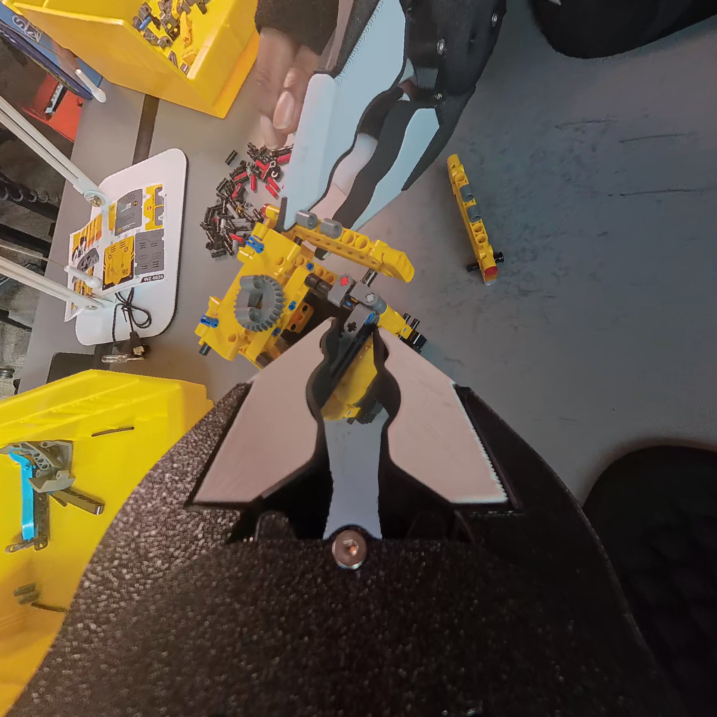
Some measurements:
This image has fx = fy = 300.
**What's the distance to the yellow-and-black plastic brick model located at (x=271, y=295) from the camera position?
(A) 2.3 inches
(B) 5.7 inches
(C) 3.7 inches
(D) 1.5 inches**
B

**If I'm looking through this camera, how far away is the spot at pixel (x=585, y=194)?
(A) 3.6 inches
(B) 7.8 inches**
B

**Estimate the distance that separates the yellow-and-black plastic brick model located at (x=271, y=295) and the grey desk located at (x=582, y=194).
(A) 12.8 inches
(B) 8.3 inches
(C) 5.4 inches**
B

